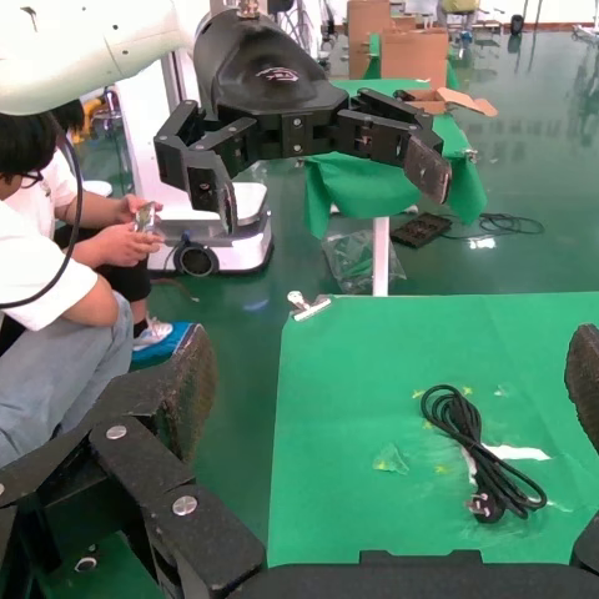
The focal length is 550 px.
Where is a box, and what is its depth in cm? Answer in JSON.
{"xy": [413, 49], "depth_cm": 241.9}
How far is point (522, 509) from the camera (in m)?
0.54
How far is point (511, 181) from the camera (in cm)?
251.0
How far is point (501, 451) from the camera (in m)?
0.65
